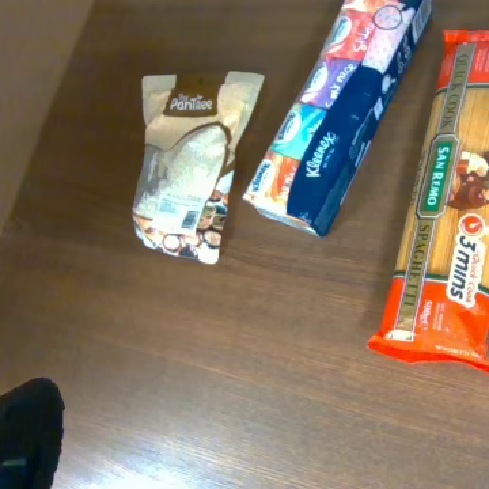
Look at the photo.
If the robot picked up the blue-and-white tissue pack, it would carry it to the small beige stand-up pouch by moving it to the left in the frame.
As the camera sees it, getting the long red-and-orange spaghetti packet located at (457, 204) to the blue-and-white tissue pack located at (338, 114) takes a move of 9.4 centimeters to the left, 8.4 centimeters up and 3.6 centimeters forward.
